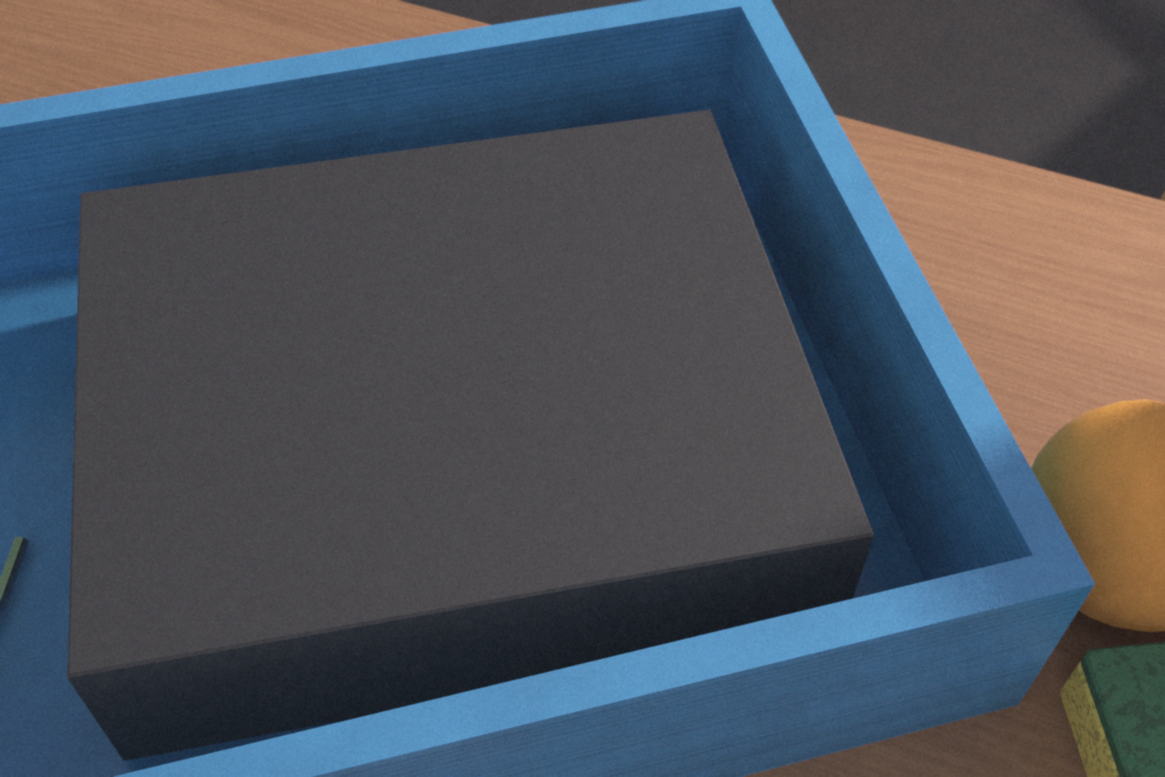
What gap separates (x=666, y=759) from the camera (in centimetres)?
37.0

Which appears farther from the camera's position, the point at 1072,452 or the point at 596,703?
the point at 1072,452

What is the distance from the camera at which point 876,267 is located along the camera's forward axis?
420 millimetres

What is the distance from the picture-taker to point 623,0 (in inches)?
81.74

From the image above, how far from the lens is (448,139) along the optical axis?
0.508 metres

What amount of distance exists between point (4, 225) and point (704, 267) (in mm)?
251

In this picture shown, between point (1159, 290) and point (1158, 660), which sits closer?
point (1158, 660)

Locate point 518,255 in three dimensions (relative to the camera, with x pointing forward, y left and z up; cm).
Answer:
(43.9, 2.1, 4.3)

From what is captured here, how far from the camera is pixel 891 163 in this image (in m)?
0.553

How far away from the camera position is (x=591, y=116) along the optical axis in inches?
20.36

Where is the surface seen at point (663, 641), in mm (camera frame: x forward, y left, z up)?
(404, -24, -75)

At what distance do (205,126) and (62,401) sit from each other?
10.8cm

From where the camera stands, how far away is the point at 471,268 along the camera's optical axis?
0.436 m

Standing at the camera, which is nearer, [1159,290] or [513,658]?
[513,658]

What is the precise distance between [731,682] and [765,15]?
0.849 feet

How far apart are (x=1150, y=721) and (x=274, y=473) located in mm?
256

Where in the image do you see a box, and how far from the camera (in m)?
(433,429), 0.398 m

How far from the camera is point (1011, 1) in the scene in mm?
2082
